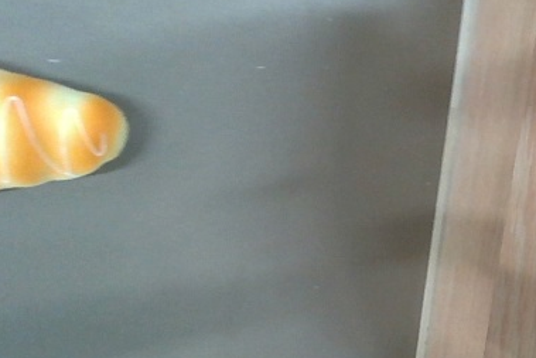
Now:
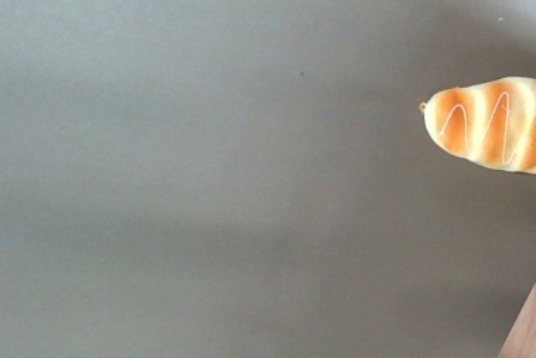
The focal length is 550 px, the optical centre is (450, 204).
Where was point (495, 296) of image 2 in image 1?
[81, 350]
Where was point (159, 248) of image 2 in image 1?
out of view
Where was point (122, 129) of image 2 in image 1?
out of view
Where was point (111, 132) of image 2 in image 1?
out of view
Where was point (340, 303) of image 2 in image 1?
out of view
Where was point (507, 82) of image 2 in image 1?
out of view
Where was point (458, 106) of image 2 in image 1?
out of view
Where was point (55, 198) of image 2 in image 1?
out of view
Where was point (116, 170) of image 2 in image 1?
out of view
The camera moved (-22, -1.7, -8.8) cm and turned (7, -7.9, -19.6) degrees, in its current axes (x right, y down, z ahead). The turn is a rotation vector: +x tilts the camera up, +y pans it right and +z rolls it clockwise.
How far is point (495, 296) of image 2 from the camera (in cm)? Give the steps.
In image 1: (81, 350)
Lens distortion: small
With the camera's turn undone = (81, 350) rotated by (-7, 7.9, 19.6) degrees = (138, 293)
Shift in x = 138 − 495 = -357 px
Pixels from centre = 138 − 450 = -312 px
Depth = (focal length × move right − pixels from centre × move ahead) / shift = (550 × (-22) − (-312) × (-8.8)) / (-357) = (-12100 − 2745.6) / (-357) = -14845.6 / (-357) = 41.6 cm
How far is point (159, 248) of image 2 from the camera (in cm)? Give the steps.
In image 1: out of view, so can't triangulate
Depth by eye ≈ 35.8 cm
